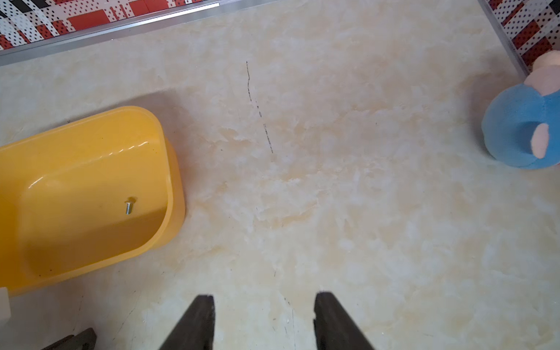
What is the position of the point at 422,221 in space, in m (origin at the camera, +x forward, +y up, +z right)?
(0.306, -0.051, 0.168)

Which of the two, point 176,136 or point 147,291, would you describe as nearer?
point 147,291

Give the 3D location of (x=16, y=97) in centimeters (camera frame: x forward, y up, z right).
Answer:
(36.3, 11.8, -43.0)

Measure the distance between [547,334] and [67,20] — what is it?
79.0 cm

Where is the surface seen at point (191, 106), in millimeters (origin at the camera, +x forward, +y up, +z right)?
(354, 95, -132)

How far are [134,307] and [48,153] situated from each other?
0.21 metres

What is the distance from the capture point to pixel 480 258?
0.966 ft

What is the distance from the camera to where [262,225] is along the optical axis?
0.30 m

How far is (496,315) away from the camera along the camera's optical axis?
278 millimetres

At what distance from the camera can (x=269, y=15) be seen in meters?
0.40

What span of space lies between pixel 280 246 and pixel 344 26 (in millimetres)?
324

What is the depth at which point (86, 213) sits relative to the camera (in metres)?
0.31

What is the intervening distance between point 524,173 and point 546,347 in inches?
6.83

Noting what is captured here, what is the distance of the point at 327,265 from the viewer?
291 millimetres

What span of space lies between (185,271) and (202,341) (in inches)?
9.15

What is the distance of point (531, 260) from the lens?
29.4 cm

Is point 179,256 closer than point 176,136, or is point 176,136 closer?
point 179,256

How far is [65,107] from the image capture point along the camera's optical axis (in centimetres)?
35.7

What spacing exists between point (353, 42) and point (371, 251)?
282 millimetres

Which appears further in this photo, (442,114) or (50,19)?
(50,19)

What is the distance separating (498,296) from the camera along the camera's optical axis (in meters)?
0.28
